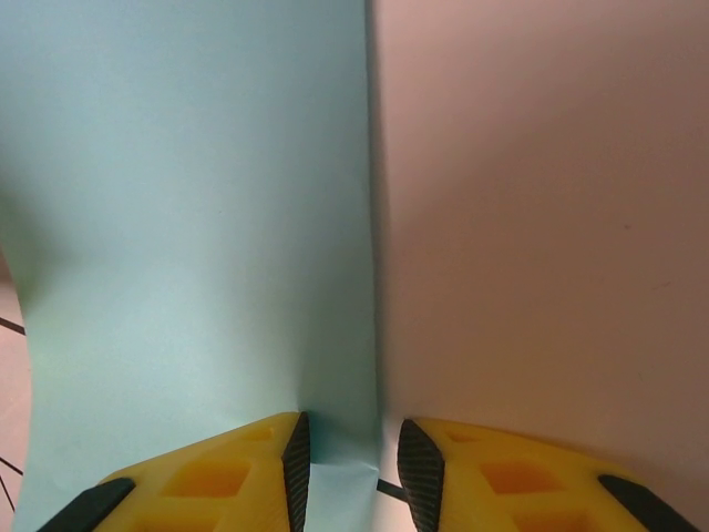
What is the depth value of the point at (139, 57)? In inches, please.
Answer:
Its depth is about 3 inches.
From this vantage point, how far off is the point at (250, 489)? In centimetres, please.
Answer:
Depth: 6 centimetres.
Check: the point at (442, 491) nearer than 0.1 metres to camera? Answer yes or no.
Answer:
Yes.
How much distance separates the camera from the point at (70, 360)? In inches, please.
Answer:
Approximately 6 inches.
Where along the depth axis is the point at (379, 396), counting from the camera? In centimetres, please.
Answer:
Around 9 centimetres.
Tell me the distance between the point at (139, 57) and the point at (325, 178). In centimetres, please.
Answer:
Somewhere around 5 centimetres.
